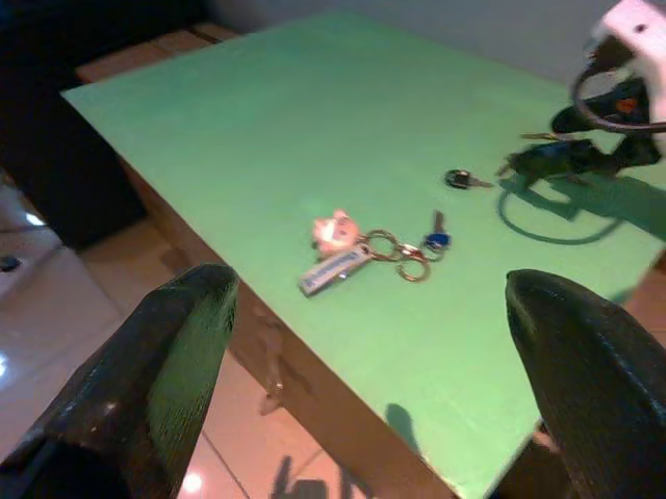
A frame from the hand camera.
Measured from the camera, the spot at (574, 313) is seventy-five millimetres away.
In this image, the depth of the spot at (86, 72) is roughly eight hundred ten millimetres.
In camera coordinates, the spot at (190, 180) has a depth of three hundred ninety-one millimetres.
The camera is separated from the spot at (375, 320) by two hundred ninety-one millimetres.
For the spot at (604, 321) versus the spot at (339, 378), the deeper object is the spot at (339, 378).
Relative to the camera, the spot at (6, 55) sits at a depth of seven hundred fifty-five millimetres.
